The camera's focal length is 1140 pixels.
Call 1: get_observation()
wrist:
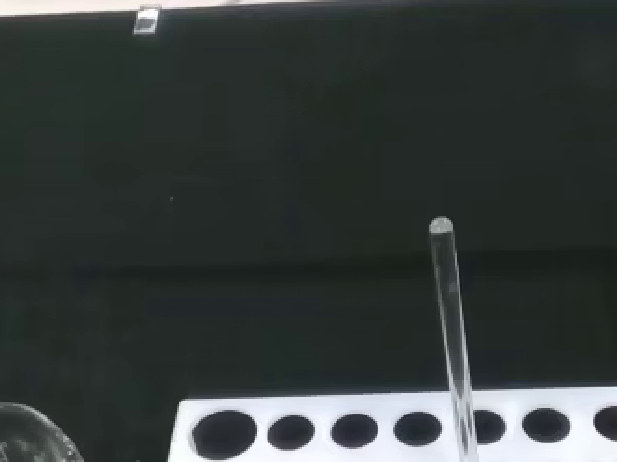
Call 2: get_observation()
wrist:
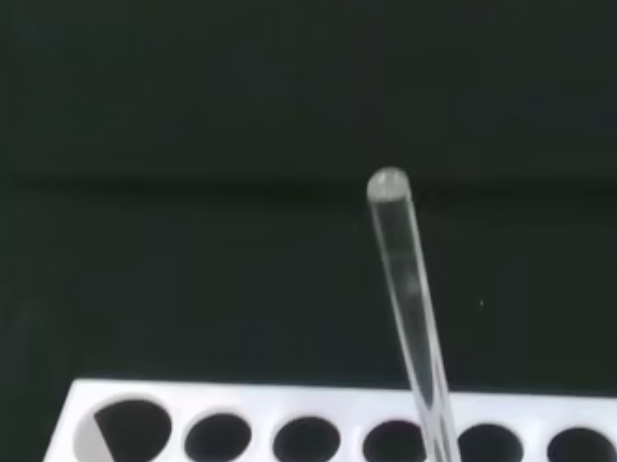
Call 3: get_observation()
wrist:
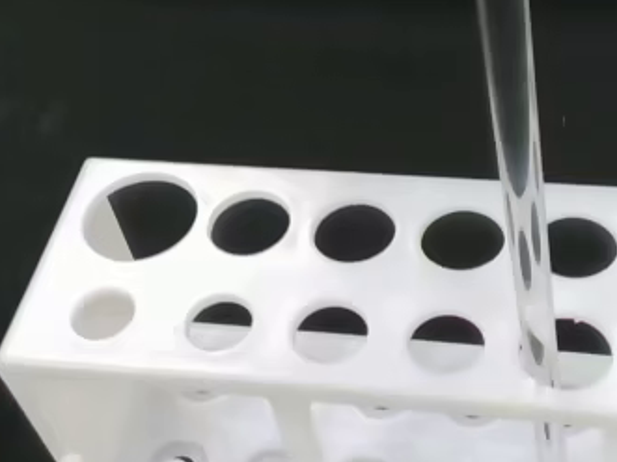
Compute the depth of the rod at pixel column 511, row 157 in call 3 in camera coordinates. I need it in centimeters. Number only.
19.9
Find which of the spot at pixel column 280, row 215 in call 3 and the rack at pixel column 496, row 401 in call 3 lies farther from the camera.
spot at pixel column 280, row 215 in call 3
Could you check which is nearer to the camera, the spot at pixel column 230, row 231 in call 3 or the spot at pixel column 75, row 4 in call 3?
spot at pixel column 230, row 231 in call 3
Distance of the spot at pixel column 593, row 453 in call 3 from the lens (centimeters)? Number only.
33.4
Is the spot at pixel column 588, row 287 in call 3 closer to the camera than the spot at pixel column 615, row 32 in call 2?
Yes.
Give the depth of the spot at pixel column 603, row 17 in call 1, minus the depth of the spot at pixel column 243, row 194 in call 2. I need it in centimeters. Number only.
35.0
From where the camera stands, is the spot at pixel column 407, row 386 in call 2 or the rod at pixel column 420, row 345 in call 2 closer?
rod at pixel column 420, row 345 in call 2
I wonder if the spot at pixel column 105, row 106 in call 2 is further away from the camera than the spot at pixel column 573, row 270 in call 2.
Yes.
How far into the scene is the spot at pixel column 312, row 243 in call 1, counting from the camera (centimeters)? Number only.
74.5
